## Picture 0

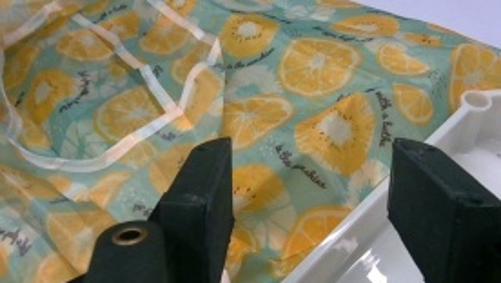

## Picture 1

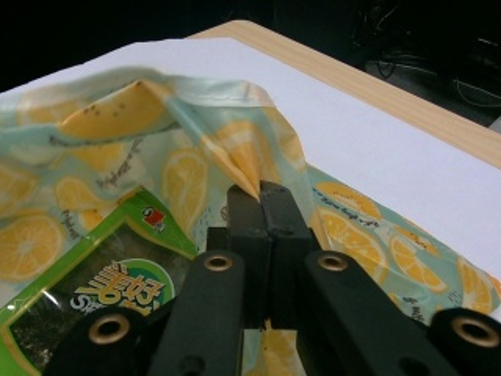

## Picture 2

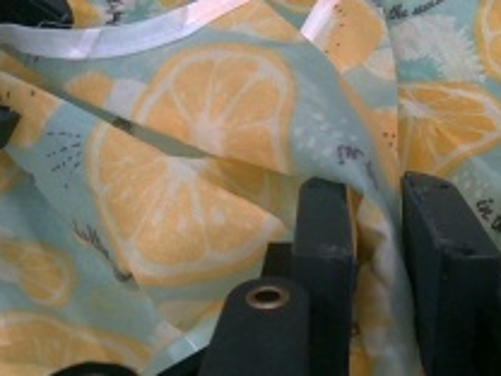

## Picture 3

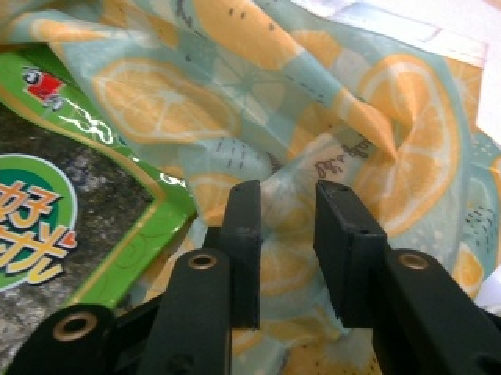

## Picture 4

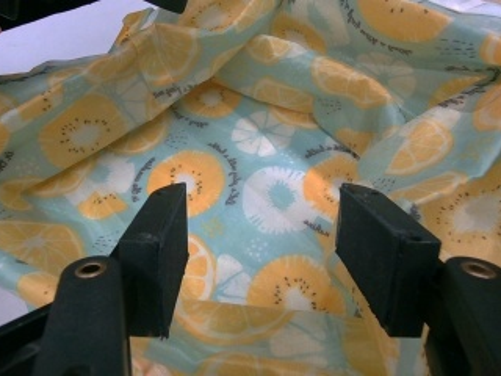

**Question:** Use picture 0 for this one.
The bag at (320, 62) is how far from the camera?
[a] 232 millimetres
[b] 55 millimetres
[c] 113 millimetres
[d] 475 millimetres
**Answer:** a

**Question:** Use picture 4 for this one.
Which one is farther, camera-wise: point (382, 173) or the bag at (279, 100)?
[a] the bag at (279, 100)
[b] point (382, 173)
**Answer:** a

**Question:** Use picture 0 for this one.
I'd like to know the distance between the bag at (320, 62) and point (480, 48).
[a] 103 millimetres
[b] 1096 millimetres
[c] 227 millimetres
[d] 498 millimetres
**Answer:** a

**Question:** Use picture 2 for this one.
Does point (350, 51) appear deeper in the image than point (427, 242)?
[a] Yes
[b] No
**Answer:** a

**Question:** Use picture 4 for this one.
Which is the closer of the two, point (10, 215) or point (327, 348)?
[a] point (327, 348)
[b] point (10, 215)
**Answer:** a

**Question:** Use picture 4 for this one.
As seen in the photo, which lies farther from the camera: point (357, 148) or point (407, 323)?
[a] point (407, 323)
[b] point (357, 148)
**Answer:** b

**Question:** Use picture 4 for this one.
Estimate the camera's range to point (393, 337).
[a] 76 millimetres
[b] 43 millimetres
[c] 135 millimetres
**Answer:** a

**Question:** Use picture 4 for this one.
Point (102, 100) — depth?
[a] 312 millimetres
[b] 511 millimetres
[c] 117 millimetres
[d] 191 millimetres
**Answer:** d

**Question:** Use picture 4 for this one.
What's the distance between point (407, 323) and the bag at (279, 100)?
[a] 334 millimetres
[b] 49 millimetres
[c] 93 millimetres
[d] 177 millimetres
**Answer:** d

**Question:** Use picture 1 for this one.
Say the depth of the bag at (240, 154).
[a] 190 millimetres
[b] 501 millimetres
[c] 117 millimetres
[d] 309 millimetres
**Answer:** c

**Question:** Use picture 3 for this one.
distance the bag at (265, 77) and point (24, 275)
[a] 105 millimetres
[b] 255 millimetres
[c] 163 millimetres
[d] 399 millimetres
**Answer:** a

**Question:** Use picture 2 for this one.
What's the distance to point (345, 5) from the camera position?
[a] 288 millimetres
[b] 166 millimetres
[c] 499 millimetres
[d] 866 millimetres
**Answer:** b

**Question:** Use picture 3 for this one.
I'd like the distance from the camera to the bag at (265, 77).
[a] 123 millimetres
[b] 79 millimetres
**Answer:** a

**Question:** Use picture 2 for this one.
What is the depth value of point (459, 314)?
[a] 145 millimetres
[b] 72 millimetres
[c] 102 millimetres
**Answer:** b

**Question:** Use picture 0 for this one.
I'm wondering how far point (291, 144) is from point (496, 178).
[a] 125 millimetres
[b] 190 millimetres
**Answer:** a

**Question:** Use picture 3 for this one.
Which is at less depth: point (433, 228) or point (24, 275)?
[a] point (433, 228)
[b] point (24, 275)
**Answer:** a

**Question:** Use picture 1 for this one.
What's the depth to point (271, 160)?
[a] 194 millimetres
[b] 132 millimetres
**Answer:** b

